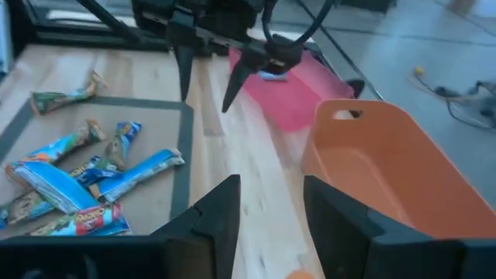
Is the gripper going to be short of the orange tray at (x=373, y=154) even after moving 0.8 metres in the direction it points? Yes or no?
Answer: No
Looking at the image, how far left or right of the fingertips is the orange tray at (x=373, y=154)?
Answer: 0.232 metres to the right
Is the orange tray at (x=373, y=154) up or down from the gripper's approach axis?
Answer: Down
